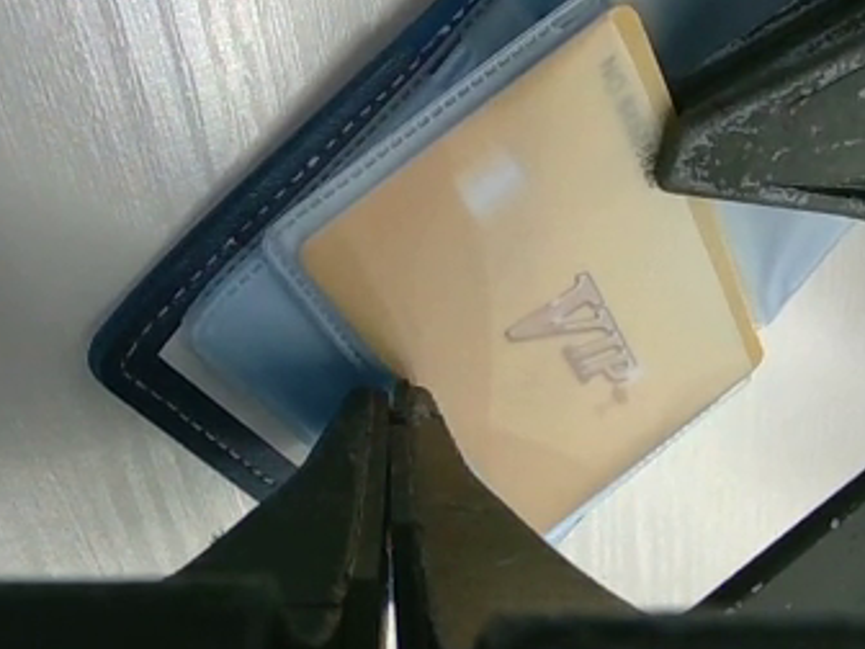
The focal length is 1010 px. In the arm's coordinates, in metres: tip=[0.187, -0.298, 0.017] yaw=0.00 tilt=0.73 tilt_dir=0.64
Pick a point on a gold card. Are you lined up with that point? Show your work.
Gold card: at (521, 274)
Going straight down, the gripper lands at: (362, 389)
Offset right in the image ~ 0.021 m
Offset up in the image ~ 0.018 m
Image right, in the arm's axes = (cos(yaw), sin(yaw)) = (cos(0.00), sin(0.00)) = (1.000, 0.000)
Image up, in the arm's axes = (-sin(yaw), cos(yaw)) = (0.000, 1.000)
Move = offset right * image right + offset up * image up = 0.021 * (1.000, 0.000) + 0.018 * (0.000, 1.000) = (0.021, 0.018) m
New position = tip + move = (0.187, -0.298) + (0.021, 0.018) = (0.208, -0.280) m
Length of the move = sqrt(0.021**2 + 0.018**2) = 0.028 m
Lined up (within 0.02 m)? 0.028 >= 0.02, so no
